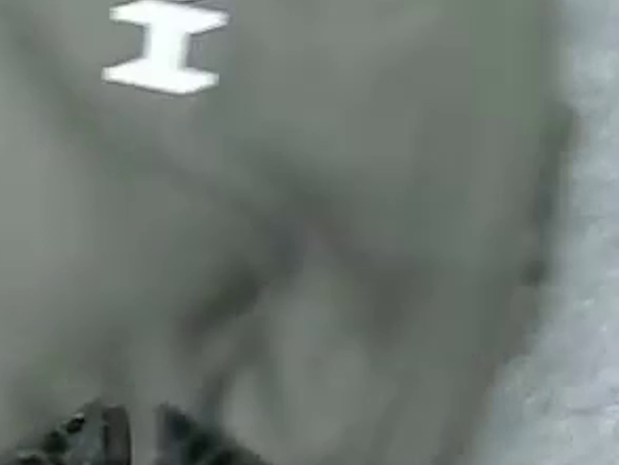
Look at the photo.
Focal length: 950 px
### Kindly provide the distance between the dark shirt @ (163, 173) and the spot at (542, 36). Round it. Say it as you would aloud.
Eleven centimetres

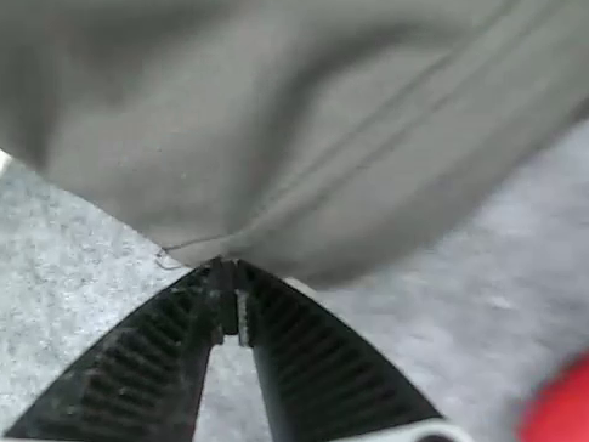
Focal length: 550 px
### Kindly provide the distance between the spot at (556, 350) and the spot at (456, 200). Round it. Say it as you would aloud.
Six centimetres

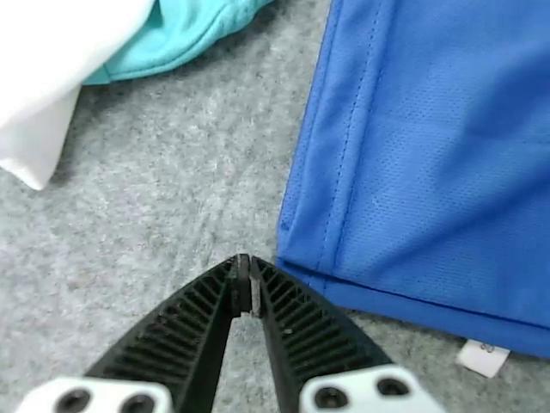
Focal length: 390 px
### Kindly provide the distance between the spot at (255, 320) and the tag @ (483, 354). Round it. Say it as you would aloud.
Eight centimetres

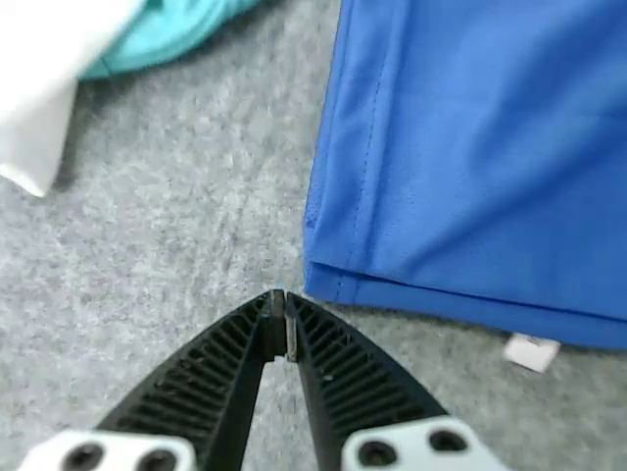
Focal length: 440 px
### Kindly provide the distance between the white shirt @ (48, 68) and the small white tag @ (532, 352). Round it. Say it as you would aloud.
Seventeen centimetres

